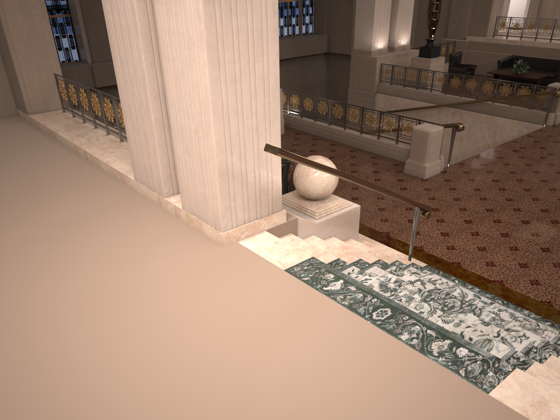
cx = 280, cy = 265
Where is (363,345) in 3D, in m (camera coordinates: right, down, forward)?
(0.54, 0.52, 3.13)

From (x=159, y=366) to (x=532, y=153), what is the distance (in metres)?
8.76

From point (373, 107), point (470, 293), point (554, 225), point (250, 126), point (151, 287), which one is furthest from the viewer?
point (373, 107)

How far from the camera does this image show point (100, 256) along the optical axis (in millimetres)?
4197

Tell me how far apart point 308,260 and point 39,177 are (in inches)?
150

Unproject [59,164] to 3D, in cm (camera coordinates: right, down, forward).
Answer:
(-287, -132, 628)

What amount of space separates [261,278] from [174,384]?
1239 millimetres

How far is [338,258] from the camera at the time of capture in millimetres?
4362

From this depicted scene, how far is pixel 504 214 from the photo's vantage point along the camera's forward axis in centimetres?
697

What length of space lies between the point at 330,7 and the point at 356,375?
20897 millimetres

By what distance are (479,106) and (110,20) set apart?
32.5ft

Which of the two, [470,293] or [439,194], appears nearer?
[470,293]

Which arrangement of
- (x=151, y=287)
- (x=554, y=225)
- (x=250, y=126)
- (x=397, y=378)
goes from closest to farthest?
(x=397, y=378)
(x=151, y=287)
(x=250, y=126)
(x=554, y=225)

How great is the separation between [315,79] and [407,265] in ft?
62.3

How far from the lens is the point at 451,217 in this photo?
22.6ft

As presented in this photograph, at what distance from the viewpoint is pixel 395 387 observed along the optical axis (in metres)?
2.81

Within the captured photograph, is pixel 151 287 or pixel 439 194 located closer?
pixel 151 287

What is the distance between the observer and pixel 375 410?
267 centimetres

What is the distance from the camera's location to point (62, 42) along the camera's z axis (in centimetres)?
1509

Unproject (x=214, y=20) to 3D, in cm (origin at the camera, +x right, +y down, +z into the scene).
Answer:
(-47, -175, 345)

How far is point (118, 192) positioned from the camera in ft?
17.8

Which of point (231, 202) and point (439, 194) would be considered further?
point (439, 194)

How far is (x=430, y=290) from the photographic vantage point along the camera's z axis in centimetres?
433
